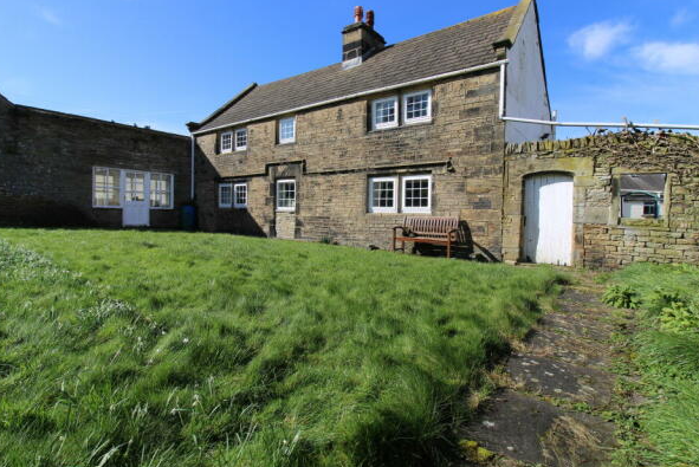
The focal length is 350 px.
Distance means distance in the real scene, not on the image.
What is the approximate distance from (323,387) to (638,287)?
5488 millimetres

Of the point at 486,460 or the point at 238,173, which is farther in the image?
the point at 238,173

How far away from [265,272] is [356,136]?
803 cm

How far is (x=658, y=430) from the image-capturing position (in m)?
2.16

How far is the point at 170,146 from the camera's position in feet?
58.7

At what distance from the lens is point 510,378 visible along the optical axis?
2.95 m

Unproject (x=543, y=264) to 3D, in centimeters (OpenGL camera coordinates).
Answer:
(503, -79, -937)

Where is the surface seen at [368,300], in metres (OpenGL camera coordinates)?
(0.23, -0.84, -4.43)

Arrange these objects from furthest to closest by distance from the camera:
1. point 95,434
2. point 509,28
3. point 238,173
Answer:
point 238,173 → point 509,28 → point 95,434

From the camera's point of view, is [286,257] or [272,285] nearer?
[272,285]

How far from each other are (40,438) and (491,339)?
3.35 m

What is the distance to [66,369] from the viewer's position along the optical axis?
2.16 m

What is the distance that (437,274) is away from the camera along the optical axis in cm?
644

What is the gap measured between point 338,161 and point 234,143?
6906 millimetres

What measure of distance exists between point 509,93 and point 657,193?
14.3 feet

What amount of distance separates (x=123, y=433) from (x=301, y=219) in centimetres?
1253

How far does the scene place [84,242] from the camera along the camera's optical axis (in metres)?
7.71

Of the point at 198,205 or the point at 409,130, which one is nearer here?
the point at 409,130

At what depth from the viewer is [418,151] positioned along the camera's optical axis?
11017mm

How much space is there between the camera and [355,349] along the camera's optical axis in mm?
2964

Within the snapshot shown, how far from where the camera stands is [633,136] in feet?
26.4

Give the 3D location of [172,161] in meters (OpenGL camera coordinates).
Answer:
(-9.30, 3.78, -17.93)

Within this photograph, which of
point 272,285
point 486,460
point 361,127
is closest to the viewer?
point 486,460
